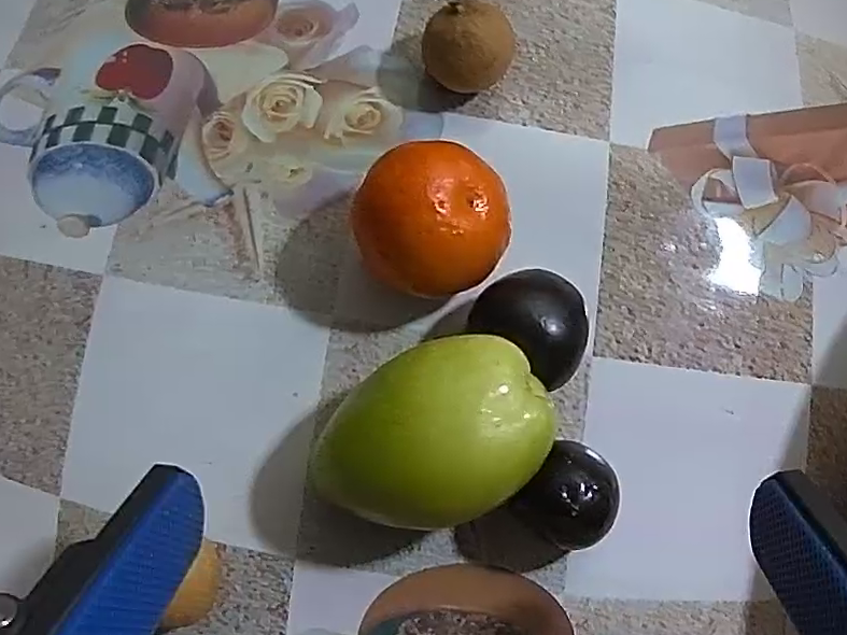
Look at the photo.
**Determine the physical width of the green apple near (x=450, y=424). A rough figure will do. Tell me briefly.**
4 centimeters wide.

**Which one is more distant from the lens: the small brown fruit near (x=468, y=41) or the green apple near (x=450, y=424)? Answer in a sentence.**
The small brown fruit sits farther back.

